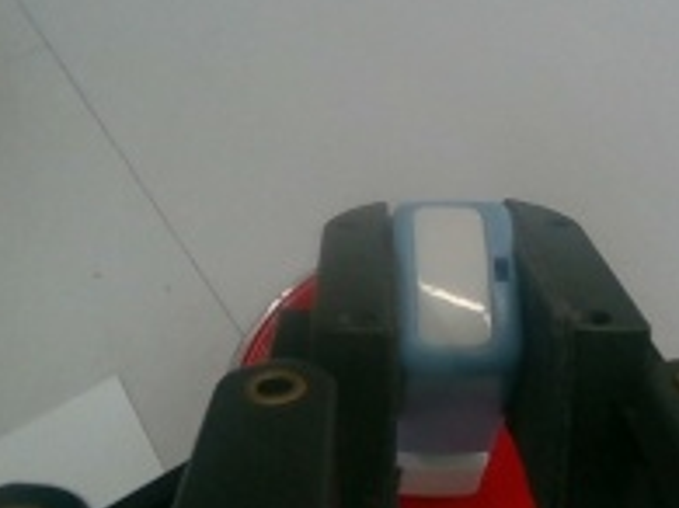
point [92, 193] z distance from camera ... 19 centimetres
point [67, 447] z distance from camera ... 15 centimetres
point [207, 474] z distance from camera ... 6 centimetres
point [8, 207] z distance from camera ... 19 centimetres
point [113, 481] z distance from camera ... 15 centimetres
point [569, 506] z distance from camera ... 8 centimetres
